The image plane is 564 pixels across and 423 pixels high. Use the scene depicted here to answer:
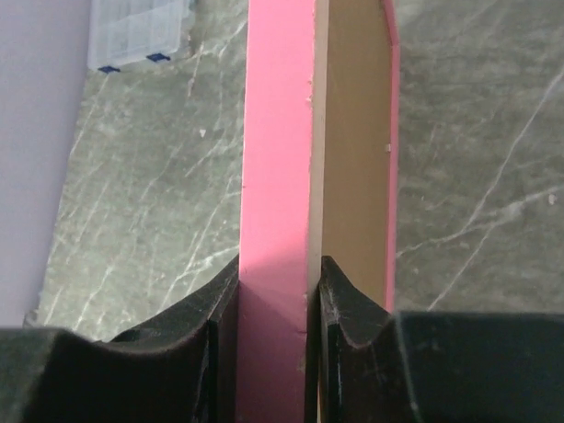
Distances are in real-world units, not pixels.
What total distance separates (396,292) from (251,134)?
0.345m

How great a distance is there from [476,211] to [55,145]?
72.3 centimetres

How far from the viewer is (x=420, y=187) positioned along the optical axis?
407mm

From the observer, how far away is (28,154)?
72.2 cm

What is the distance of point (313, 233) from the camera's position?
11.2cm

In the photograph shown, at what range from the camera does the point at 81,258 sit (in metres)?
0.725

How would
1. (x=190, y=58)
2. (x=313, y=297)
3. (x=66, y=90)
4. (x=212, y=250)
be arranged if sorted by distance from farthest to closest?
(x=66, y=90) > (x=190, y=58) > (x=212, y=250) > (x=313, y=297)

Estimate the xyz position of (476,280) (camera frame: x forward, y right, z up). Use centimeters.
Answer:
(37.4, 18.7, -6.7)

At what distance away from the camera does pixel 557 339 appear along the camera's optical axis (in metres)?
0.032

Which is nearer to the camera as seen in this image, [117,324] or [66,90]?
[117,324]

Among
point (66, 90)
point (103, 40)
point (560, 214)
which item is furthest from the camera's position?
point (66, 90)

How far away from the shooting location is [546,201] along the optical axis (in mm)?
345

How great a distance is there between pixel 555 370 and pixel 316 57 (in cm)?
10.3

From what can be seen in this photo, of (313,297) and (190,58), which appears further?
(190,58)

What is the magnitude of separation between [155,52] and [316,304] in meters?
0.569

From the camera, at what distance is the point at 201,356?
0.224 ft

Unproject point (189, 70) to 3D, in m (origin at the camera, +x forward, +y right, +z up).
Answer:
(0.600, -0.138, 0.211)

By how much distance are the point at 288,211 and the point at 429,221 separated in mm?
326

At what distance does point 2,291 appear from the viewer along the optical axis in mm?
752

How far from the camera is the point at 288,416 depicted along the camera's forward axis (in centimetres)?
10.7

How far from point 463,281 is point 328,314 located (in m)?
0.339

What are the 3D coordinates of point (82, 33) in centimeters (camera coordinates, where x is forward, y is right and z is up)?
(73.9, -36.3, 32.4)

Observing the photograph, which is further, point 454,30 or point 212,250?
point 212,250
